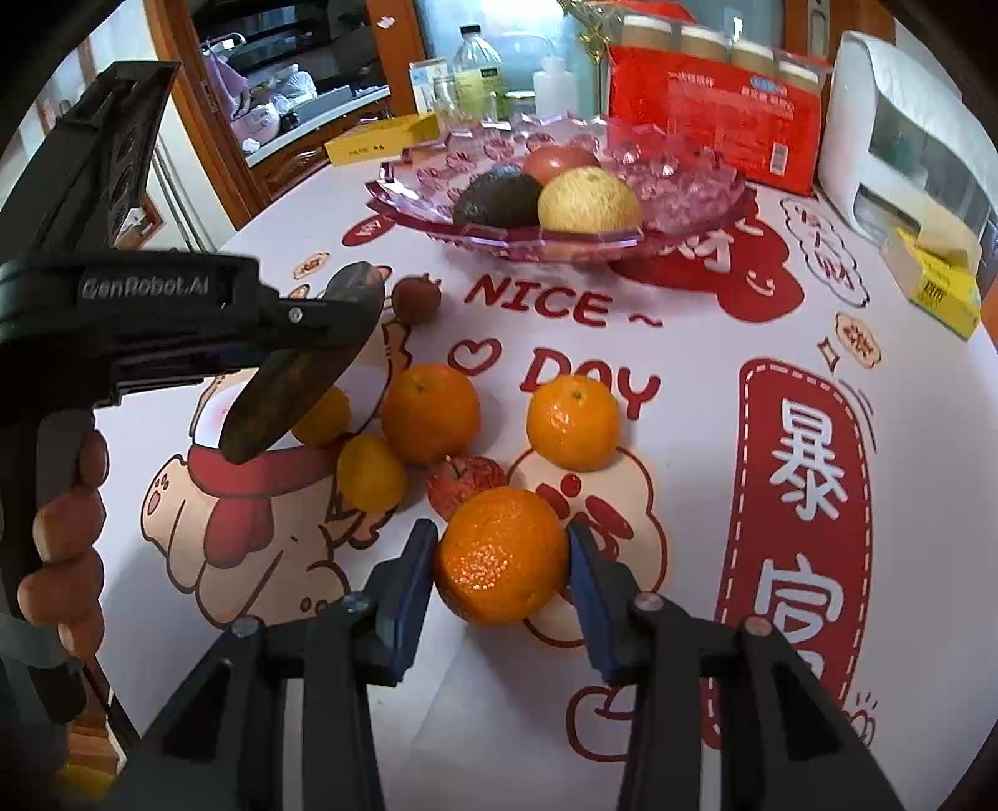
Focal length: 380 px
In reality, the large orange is 4.0 centimetres wide.
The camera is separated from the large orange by 10.1 centimetres.
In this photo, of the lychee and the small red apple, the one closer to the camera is the small red apple.
